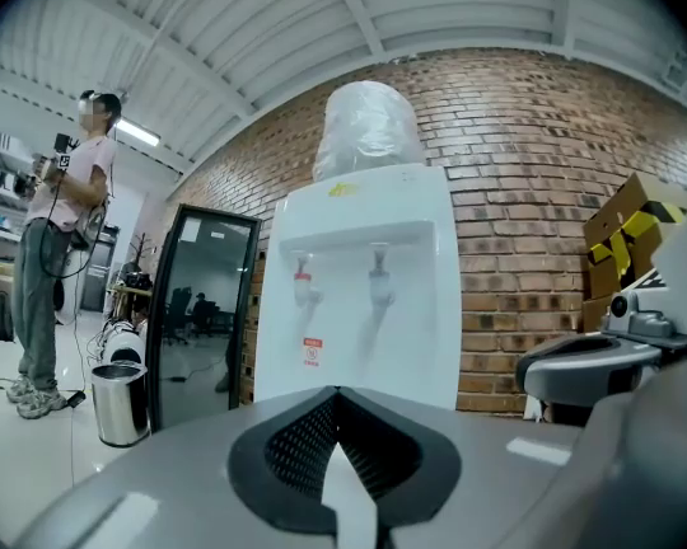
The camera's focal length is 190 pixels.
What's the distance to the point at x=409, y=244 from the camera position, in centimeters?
26.5 centimeters
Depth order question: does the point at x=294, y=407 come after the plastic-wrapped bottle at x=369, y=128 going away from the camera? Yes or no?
no
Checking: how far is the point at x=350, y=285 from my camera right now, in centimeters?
28.5 centimeters
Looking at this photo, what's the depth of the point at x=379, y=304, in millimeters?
261 millimeters
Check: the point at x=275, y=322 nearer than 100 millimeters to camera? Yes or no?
no
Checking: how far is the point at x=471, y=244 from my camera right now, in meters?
0.569 meters
